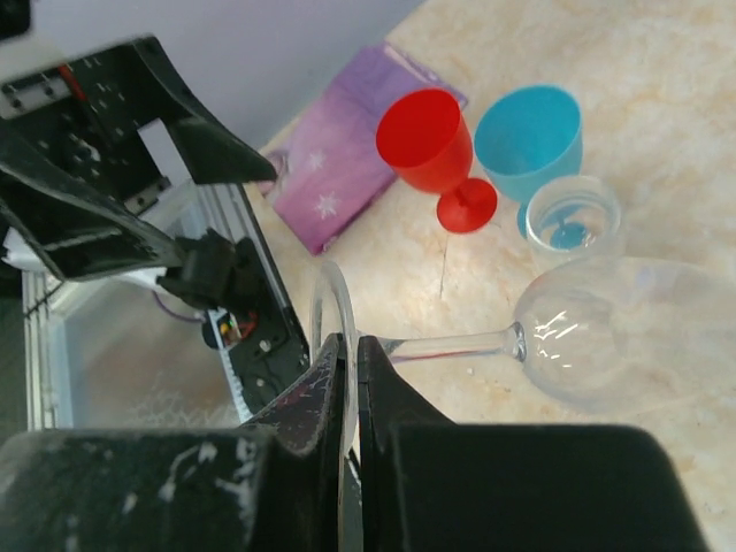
depth check: pixel (587, 327) vs pixel (704, 516), which is farther
pixel (704, 516)
depth of pixel (696, 29) relative to pixel (637, 281), how much more
Measure in centimetres.
about 30.4 cm
Estimate how far from the lens pixel (435, 383) is. Measure in centimetres.
about 49.7 cm
camera to pixel (267, 250) distance pls
Measure in centimetres.
about 68.5 cm
